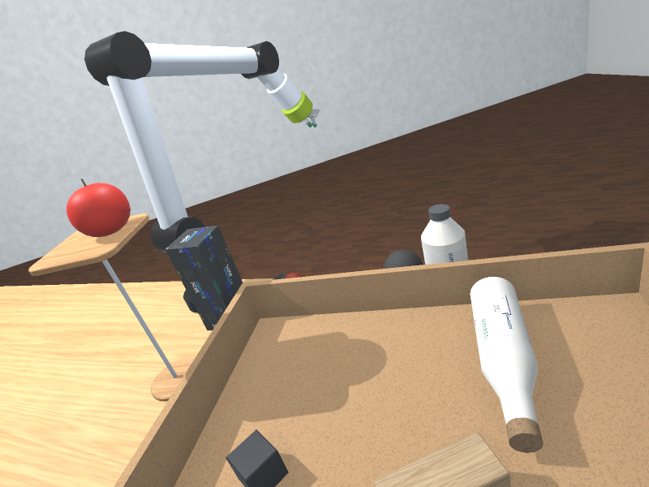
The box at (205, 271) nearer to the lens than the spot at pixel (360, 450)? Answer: no
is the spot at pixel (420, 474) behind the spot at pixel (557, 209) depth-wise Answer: no
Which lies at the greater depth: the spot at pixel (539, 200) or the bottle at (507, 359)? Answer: the spot at pixel (539, 200)
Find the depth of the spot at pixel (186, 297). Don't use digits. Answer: eighty centimetres
